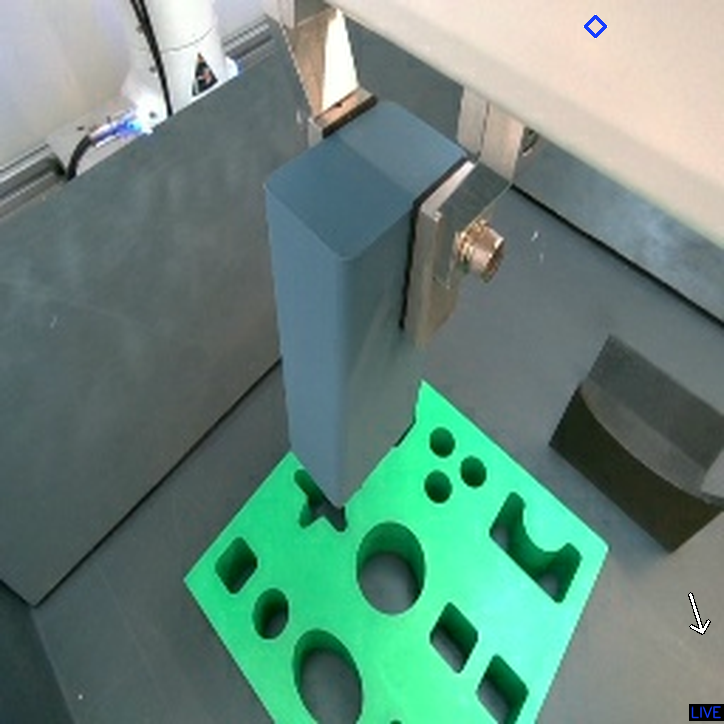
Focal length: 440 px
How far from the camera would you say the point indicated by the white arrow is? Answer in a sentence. The point indicated by the white arrow is at a depth of 0.350 meters.
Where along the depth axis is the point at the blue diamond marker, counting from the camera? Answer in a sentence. Relative to the camera, the point at the blue diamond marker sits at a depth of 0.057 meters.
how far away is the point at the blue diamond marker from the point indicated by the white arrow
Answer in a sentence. The real-world distance between the point indicated by the white arrow and the point at the blue diamond marker is approximately 0.428 meters.
